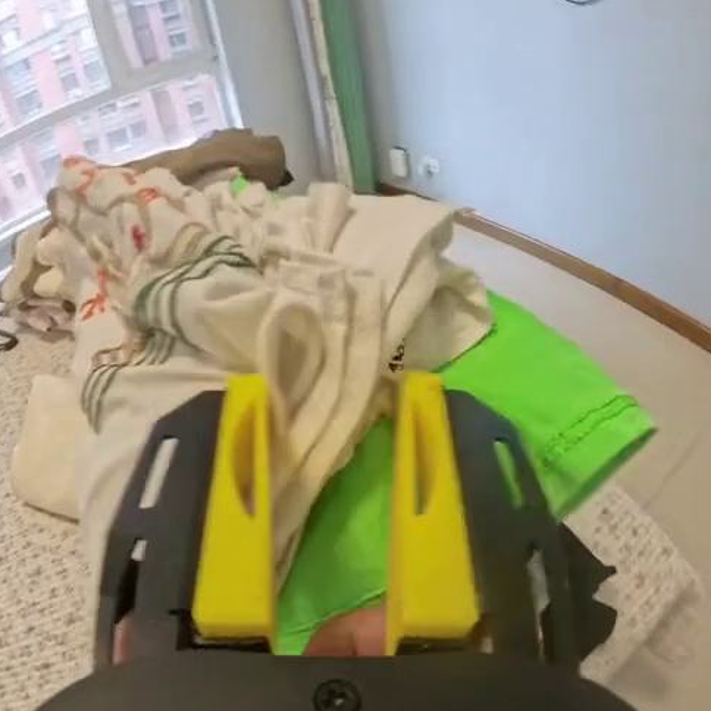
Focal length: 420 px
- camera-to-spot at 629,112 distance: 1.44 m.
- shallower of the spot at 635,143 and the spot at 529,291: The spot at 635,143.
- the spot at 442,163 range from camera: 2.58 m.
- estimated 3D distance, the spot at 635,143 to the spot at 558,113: 0.42 m.
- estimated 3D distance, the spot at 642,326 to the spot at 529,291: 0.61 m.
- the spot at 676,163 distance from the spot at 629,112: 0.31 m.
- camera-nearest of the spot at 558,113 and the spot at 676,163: The spot at 676,163.
